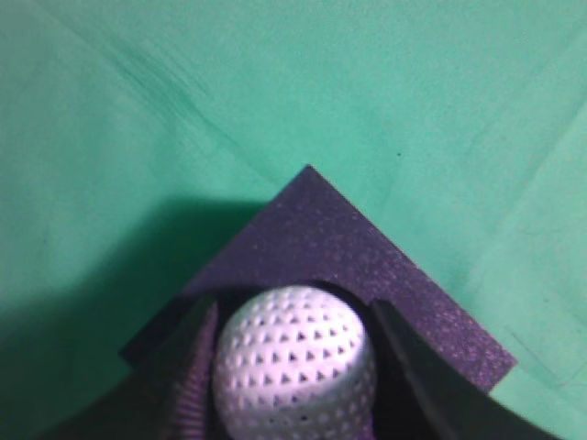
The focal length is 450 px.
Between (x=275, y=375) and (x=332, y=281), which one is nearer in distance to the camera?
(x=275, y=375)

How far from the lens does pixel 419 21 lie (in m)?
0.247

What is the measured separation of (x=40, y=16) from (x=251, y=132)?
0.146 m

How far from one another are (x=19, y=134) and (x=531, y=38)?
11.11 inches

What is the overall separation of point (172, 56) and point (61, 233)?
11.3 centimetres

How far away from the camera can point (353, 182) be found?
23.1cm

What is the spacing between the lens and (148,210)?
0.780 feet

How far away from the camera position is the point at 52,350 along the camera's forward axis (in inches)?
9.02

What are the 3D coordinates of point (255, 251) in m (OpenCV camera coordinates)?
(-0.012, 0.015, 0.137)

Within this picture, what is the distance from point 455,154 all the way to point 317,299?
15.4 cm

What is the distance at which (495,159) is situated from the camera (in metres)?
0.229

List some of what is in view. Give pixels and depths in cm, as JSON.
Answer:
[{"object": "ball", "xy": [293, 361], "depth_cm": 9.4}]

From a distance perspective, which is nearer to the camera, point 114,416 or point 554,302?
point 114,416

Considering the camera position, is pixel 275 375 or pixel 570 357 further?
pixel 570 357

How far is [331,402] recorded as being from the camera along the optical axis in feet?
0.300

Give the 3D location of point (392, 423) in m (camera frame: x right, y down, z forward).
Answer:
(0.019, 0.044, 0.090)

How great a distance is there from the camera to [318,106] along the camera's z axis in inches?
9.44

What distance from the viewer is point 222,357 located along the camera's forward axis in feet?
0.332
